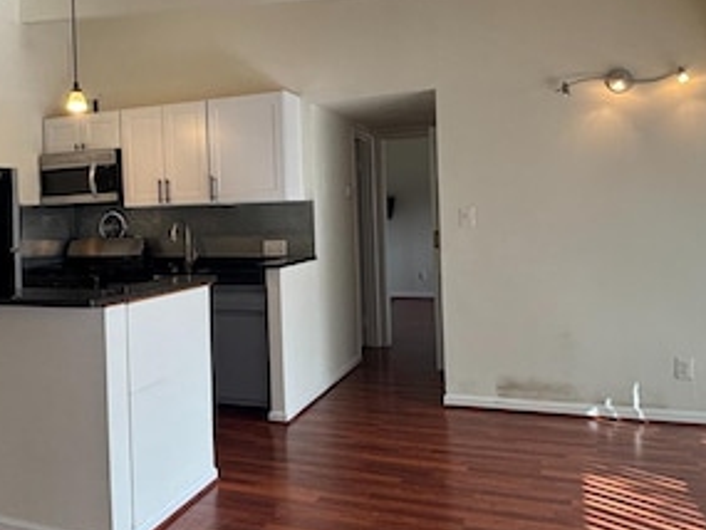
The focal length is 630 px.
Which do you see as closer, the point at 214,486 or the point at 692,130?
the point at 214,486

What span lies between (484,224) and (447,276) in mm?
428

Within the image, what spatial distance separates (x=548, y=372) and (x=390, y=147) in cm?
605

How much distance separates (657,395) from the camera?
4168 millimetres

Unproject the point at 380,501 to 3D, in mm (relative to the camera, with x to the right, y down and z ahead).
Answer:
(96, 1063, 2971)

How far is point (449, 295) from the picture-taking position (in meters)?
4.39

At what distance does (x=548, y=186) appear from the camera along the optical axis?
420cm

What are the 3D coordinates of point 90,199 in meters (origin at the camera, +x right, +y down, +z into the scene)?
(-2.04, -0.51, 4.56)

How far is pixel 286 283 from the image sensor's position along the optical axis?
13.3 feet

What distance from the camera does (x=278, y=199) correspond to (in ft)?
13.8

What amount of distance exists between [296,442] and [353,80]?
2.47m

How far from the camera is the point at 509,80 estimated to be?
419 cm

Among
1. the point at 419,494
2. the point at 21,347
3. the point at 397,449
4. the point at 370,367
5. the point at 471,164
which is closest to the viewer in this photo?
the point at 21,347

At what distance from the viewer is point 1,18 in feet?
13.7

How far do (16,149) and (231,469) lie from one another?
2.92 metres

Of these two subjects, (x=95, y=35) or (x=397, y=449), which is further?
(x=95, y=35)

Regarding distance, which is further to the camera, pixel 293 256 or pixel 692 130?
pixel 293 256

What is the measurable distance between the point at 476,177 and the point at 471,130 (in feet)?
1.04

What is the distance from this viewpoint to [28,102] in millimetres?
4481

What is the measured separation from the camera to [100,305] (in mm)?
2287

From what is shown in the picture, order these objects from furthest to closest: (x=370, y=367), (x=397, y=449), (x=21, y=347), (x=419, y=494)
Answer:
(x=370, y=367) → (x=397, y=449) → (x=419, y=494) → (x=21, y=347)

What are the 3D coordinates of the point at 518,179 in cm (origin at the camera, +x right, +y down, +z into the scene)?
(105, -58, 424)

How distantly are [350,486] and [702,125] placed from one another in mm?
2944
